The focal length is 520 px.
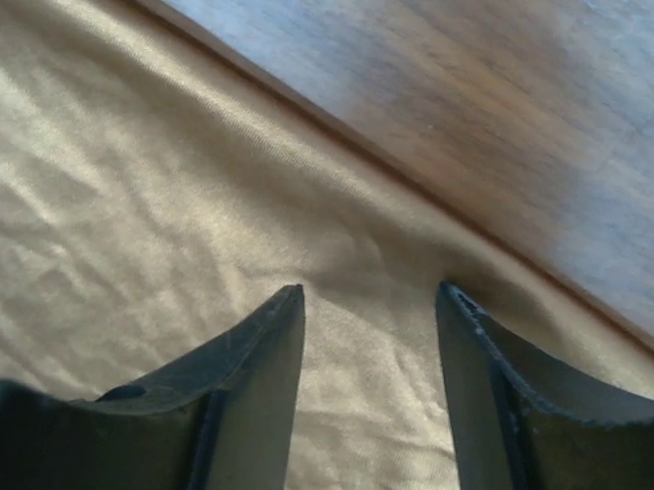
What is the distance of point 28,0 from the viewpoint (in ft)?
0.452

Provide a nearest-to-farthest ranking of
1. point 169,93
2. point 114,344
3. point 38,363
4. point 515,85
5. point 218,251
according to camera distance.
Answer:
point 515,85
point 169,93
point 218,251
point 114,344
point 38,363

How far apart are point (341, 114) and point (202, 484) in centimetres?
9.3

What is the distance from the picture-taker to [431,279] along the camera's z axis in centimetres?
14.9

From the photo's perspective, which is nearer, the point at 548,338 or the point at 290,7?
the point at 290,7

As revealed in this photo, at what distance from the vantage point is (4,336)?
8.42 inches

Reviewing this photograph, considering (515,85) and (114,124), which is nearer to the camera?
(515,85)

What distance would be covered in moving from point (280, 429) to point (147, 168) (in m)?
0.086

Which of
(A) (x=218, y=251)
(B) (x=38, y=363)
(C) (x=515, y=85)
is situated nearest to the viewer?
(C) (x=515, y=85)

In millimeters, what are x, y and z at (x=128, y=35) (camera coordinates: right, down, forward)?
(-50, -54, 135)

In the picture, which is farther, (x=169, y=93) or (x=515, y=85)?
(x=169, y=93)

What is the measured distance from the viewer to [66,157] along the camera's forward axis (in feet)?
0.527

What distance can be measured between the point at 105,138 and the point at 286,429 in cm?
9.7

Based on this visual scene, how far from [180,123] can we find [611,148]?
111 mm

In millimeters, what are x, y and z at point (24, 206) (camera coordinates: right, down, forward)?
(-97, -12, 175)

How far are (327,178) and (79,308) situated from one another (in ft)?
0.361

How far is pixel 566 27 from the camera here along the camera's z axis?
10.8cm

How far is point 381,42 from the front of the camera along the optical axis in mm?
120

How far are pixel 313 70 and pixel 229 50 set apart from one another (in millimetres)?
22

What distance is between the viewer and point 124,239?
171mm

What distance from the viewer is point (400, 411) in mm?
179

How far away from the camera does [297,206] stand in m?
0.148

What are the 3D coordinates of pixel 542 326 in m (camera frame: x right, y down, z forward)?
(0.062, 0.024, 0.146)
